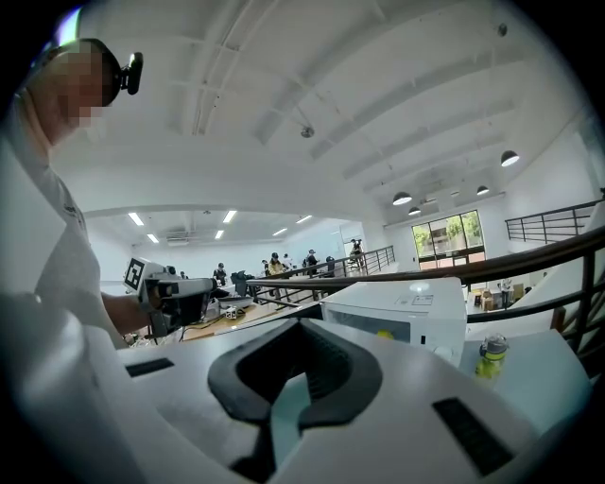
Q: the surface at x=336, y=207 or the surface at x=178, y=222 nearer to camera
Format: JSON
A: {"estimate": "surface at x=336, y=207"}
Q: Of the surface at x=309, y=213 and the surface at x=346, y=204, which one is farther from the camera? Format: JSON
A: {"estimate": "surface at x=346, y=204"}
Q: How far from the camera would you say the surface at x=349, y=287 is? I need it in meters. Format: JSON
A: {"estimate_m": 0.58}
